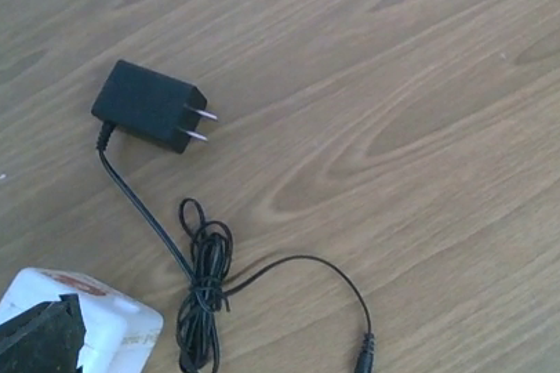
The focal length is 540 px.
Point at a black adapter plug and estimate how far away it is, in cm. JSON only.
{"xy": [159, 108], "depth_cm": 28.5}
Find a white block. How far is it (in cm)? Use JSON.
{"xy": [123, 326], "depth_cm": 22.8}
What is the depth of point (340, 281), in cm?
27.5
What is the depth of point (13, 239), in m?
0.298
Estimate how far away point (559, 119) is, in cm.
29.0
